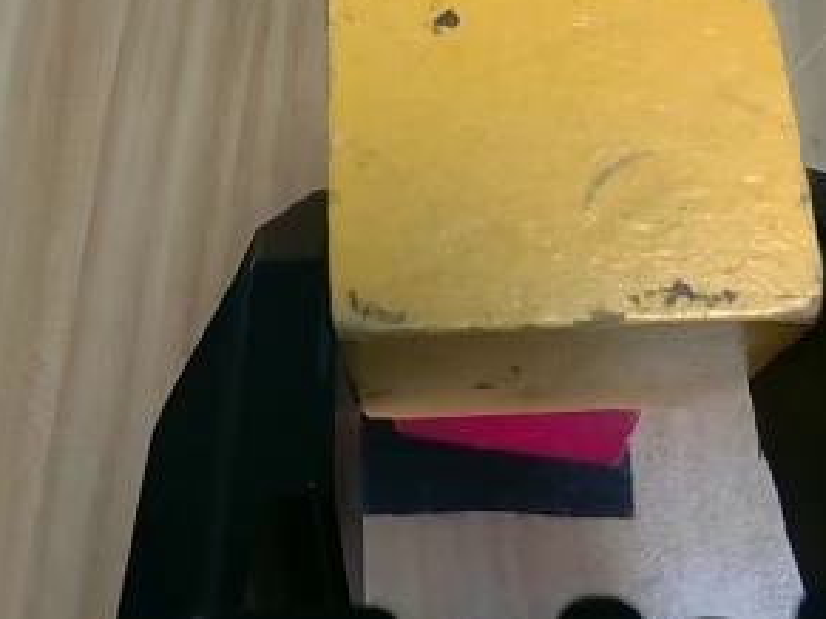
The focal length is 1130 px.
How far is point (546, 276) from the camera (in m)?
0.09
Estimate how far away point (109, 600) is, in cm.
19.5
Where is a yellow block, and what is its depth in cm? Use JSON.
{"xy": [571, 225], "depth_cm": 9.2}
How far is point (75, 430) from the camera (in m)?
0.21
